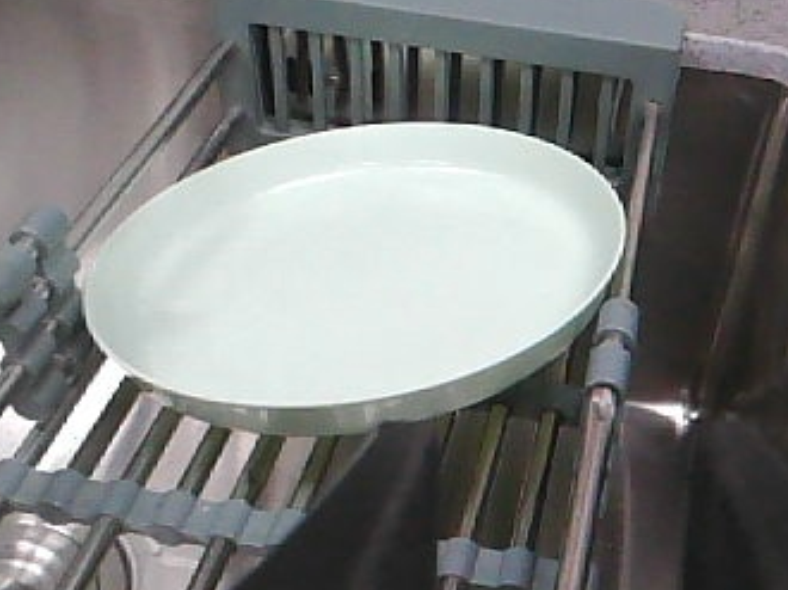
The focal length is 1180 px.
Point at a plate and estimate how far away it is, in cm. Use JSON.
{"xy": [342, 280], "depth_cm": 42.5}
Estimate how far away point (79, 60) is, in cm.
52.7
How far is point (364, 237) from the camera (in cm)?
44.7
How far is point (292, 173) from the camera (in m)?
0.48
